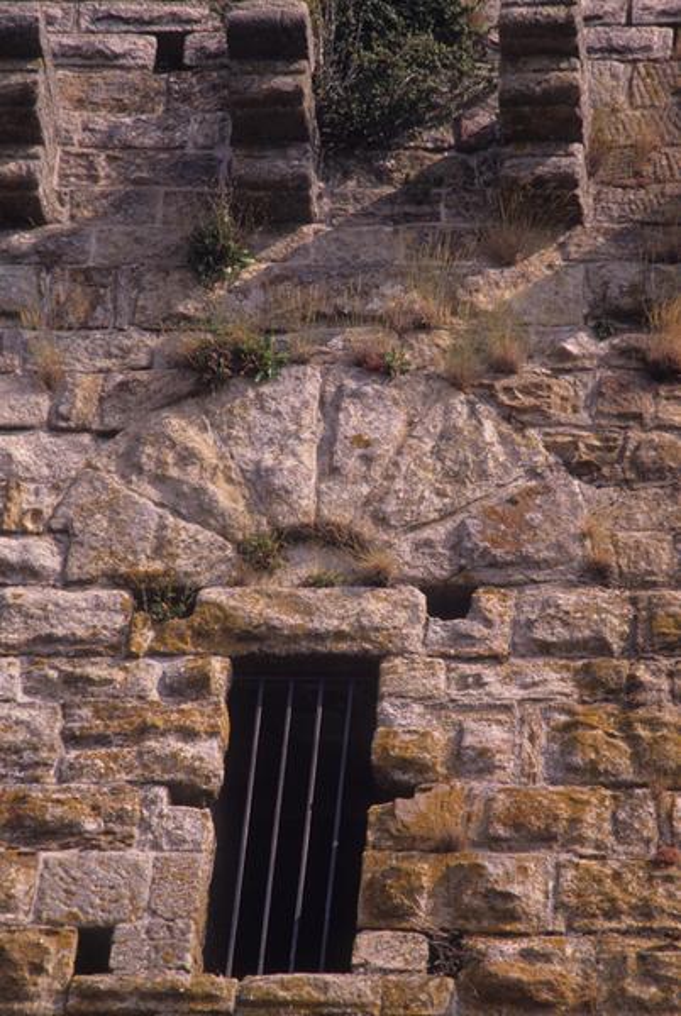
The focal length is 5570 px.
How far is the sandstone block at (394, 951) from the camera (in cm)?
1650.0
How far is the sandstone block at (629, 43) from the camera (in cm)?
2142.2
